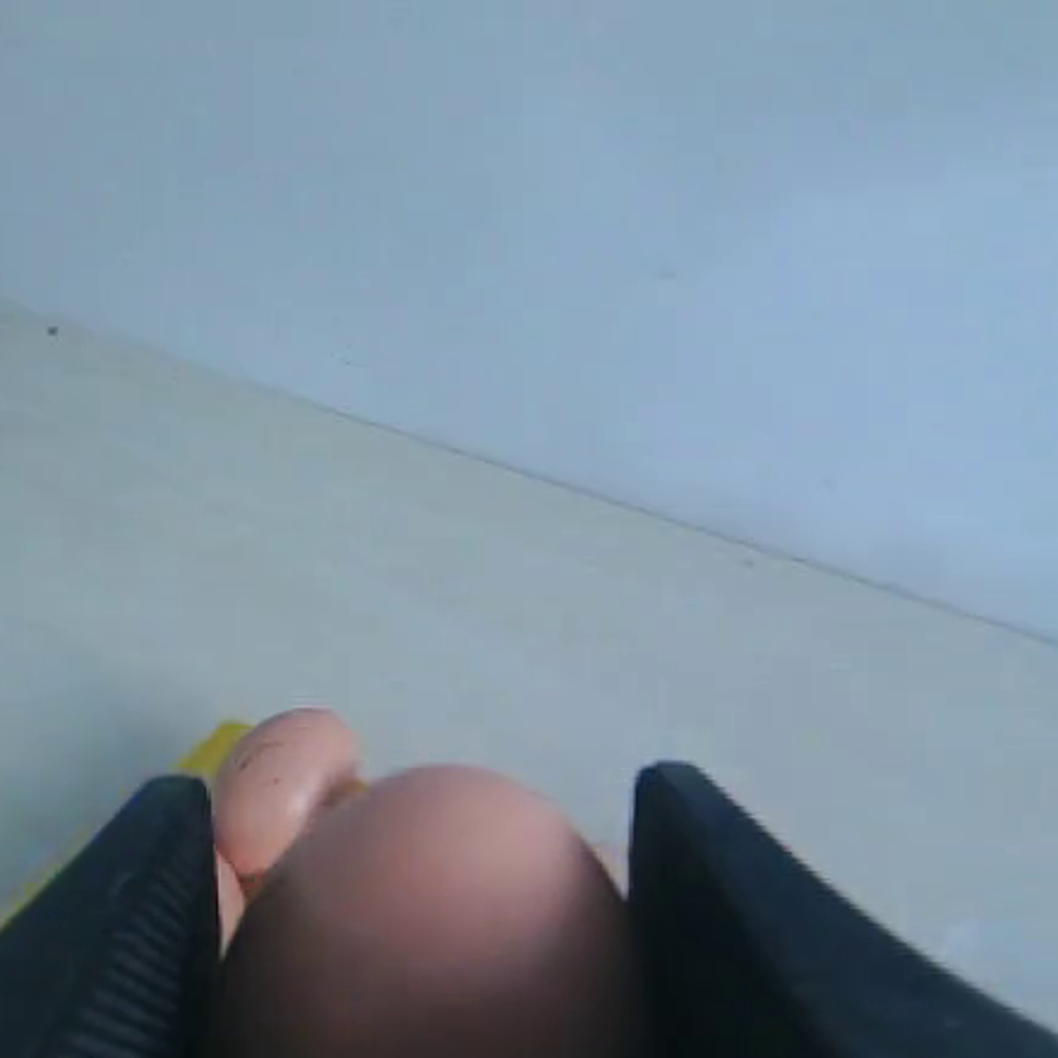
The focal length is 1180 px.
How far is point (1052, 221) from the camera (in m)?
0.388
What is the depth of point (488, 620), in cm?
50.8
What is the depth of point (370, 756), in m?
0.453
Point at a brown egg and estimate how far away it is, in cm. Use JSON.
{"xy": [433, 977], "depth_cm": 9.5}
